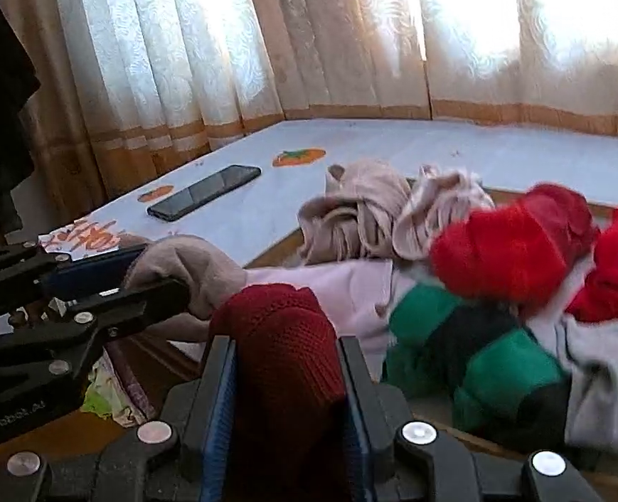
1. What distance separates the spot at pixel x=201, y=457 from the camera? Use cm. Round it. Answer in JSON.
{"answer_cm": 7}
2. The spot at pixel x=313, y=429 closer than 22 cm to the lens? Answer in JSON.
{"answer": true}
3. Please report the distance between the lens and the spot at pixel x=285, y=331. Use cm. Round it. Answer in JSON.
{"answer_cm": 11}
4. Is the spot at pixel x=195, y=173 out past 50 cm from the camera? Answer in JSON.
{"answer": true}
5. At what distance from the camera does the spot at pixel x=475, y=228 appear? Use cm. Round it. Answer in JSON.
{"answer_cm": 24}
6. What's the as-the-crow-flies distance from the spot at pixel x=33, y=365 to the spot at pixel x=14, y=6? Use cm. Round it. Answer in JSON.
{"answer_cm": 170}
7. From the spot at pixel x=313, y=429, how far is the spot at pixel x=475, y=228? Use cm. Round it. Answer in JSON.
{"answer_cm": 18}
